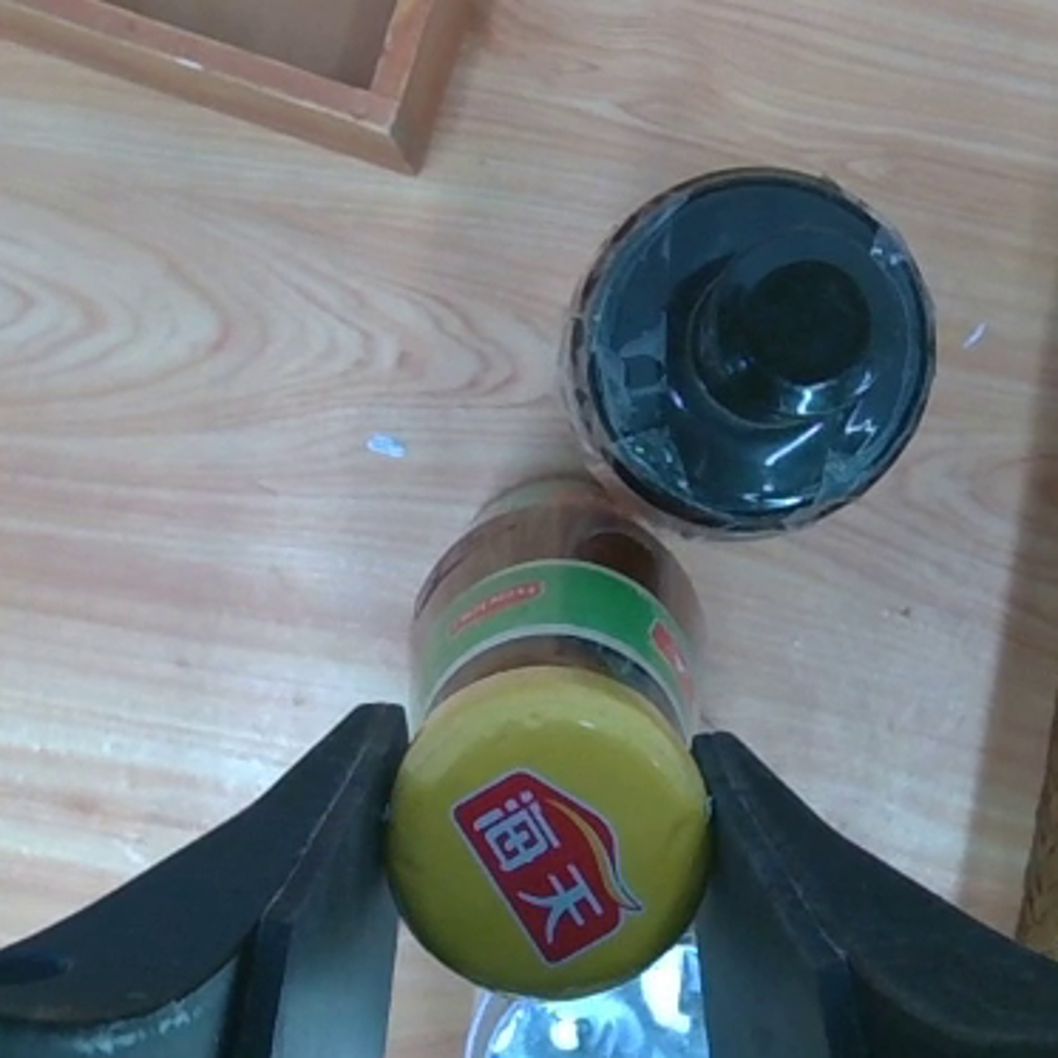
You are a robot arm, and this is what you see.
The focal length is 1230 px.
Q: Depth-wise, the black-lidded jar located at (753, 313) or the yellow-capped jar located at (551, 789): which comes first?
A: yellow-capped jar
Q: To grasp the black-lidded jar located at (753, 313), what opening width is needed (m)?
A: 0.056
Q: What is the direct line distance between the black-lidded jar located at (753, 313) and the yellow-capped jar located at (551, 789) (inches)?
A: 3.3
